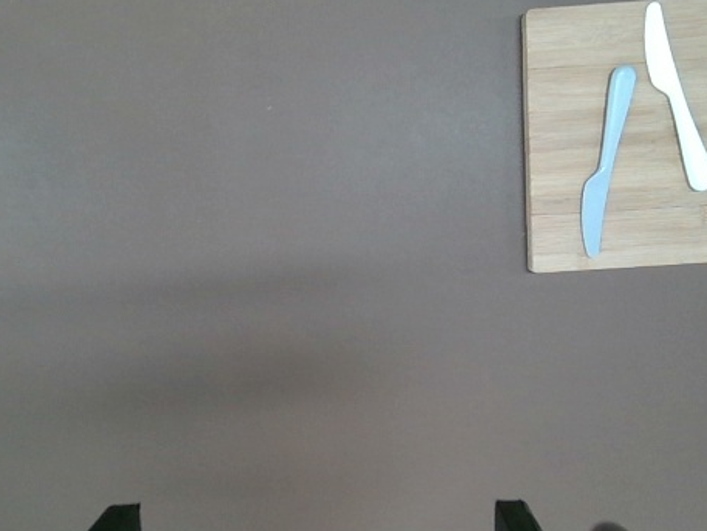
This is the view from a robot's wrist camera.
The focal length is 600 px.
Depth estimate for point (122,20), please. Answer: ~0.565 m.
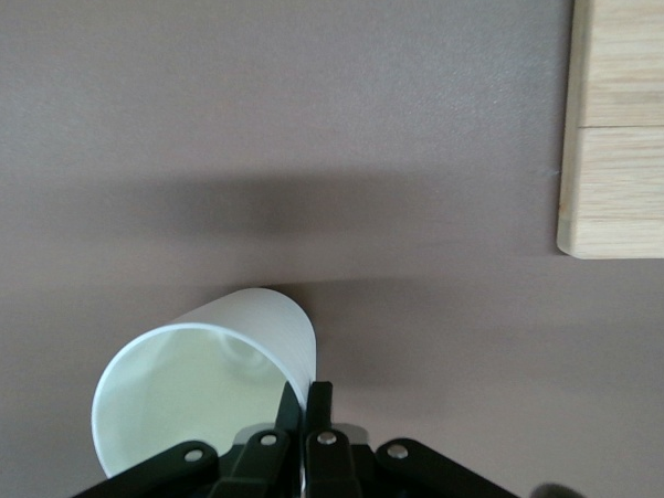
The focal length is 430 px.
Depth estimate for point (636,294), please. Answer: ~0.196 m.
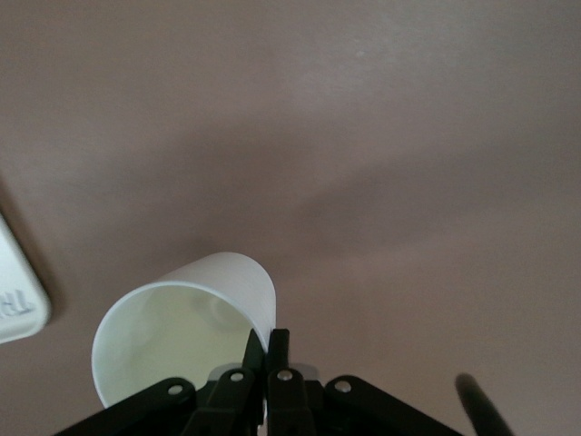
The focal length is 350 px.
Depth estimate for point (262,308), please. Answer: ~0.165 m.
